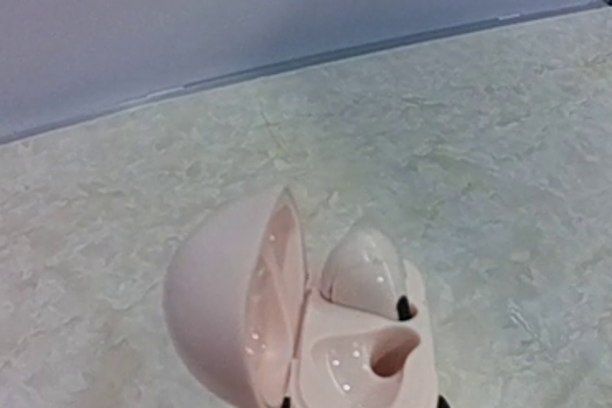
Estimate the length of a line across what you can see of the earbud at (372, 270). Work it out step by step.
Real span ≈ 1.3 cm
Edges: (329, 258), (404, 279)
Span in pixels = √((404 - 329)² + (279 - 258)²) = 78 px
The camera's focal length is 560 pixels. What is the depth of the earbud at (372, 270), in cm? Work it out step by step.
Distance = focal length × real span / span in pixels = 560 × 1.3 / 78 = 9.3 cm
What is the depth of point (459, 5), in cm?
78.1
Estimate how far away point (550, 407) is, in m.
0.333
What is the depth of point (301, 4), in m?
0.649
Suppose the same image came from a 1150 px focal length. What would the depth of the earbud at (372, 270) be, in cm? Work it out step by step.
Distance = focal length × real span / span in pixels = 1150 × 1.3 / 78 = 19.2 cm
